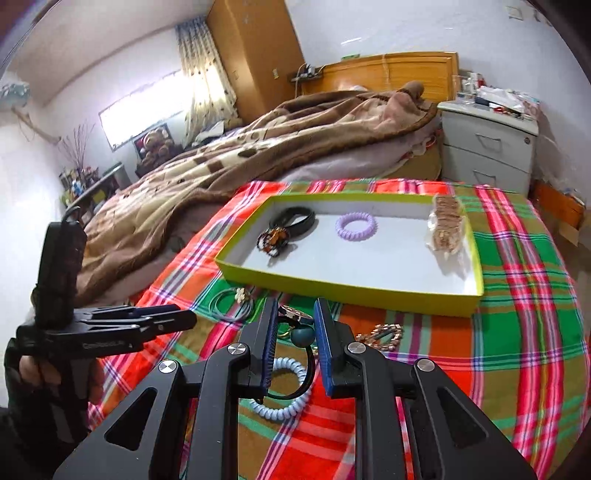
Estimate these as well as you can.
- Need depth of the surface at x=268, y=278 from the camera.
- 0.225m
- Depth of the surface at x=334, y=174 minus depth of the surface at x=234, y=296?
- 0.321m
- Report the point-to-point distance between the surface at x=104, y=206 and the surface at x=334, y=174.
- 1.596m
